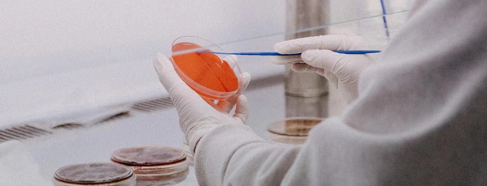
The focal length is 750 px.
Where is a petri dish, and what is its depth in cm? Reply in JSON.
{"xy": [205, 68], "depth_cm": 88.7}
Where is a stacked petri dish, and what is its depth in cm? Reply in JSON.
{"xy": [291, 129], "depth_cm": 98.7}
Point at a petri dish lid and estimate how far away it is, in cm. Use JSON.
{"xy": [148, 155], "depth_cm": 85.8}
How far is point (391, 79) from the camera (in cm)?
60.4
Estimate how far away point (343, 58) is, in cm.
96.4
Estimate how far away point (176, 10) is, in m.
0.76
